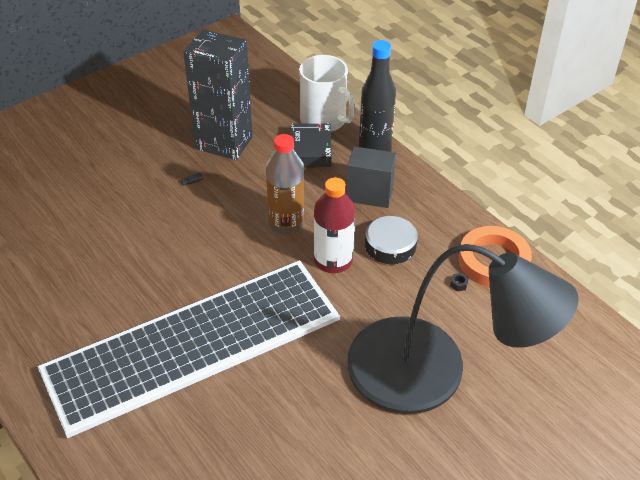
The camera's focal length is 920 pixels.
If I'm looking through this camera, how far away is pixel (559, 376)? No need to be exact.
1.4 m
What distance separates the box @ (312, 144) from the camera? No need to be exact.
1.7 m
does pixel (205, 107) sit further than 2.7 m away from the lens
no
What depth would a depth sensor at the camera report for the bottle @ (334, 228)? No need to be exact.
1.4 m
Estimate depth: pixel (385, 313). No need to be exact.
1.4 m
